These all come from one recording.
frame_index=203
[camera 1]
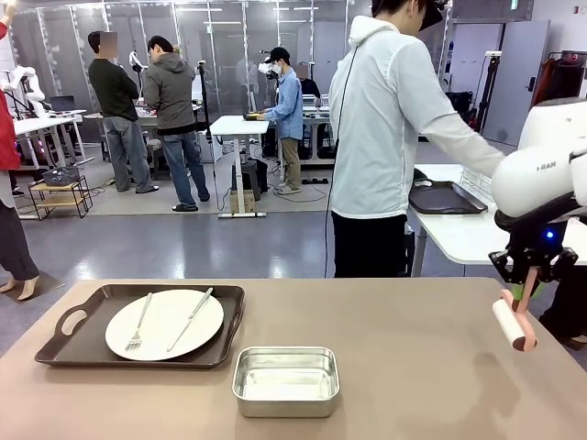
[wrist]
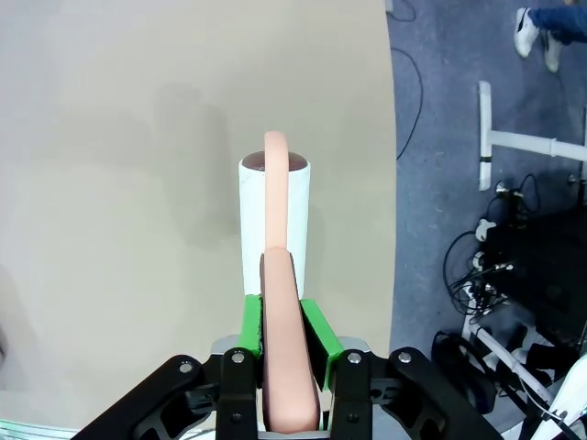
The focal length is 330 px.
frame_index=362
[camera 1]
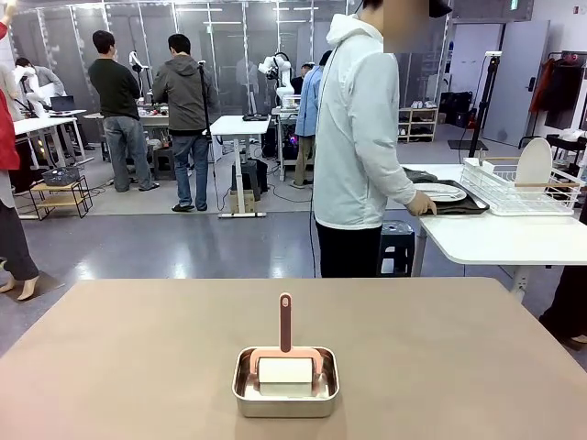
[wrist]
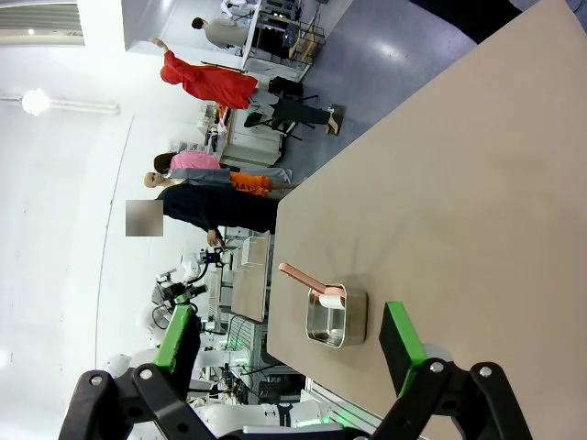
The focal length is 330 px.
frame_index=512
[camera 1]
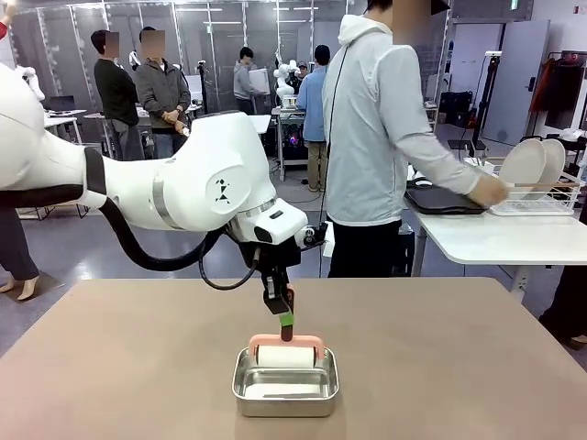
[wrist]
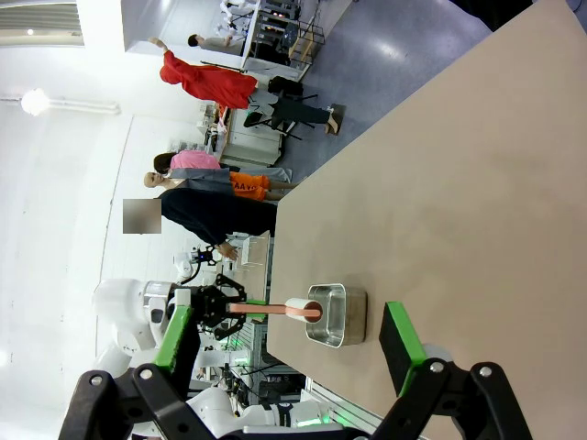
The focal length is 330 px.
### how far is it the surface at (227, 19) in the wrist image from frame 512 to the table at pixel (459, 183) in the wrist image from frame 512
~421.0 centimetres.

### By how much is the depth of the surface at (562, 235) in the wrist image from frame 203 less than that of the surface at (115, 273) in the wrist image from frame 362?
294.5 centimetres.

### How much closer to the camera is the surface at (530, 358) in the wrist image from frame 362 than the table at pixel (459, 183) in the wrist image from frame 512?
16.1 centimetres.

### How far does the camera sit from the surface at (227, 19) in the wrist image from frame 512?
~360.9 centimetres.

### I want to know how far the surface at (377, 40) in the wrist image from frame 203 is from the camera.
~27.6 centimetres.

